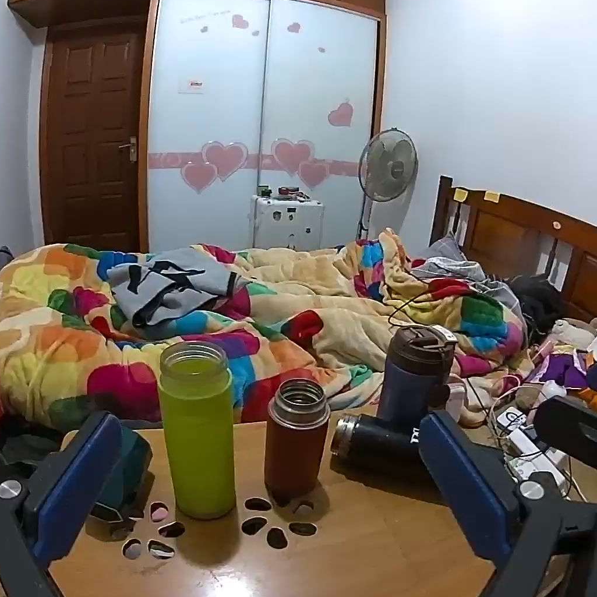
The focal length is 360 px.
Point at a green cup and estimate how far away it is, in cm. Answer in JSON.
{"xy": [196, 431], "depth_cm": 27.4}
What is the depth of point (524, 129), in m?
1.108
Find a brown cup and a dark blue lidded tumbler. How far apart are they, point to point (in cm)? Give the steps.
Brown cup: pixel (296, 441), depth ~ 32.2 cm
Dark blue lidded tumbler: pixel (417, 374), depth ~ 38.0 cm
Offset across the image ~ 15.1 cm
Depth offset = 38.0 - 32.2 = 5.8 cm
Total distance = sqrt(offset across the image**2 + depth offset**2) = sqrt(15.1**2 + 5.8**2) = 16.2 cm
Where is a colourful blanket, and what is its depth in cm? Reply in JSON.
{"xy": [212, 319], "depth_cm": 82.0}
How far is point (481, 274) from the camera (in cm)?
94.1
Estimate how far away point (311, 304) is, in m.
0.938
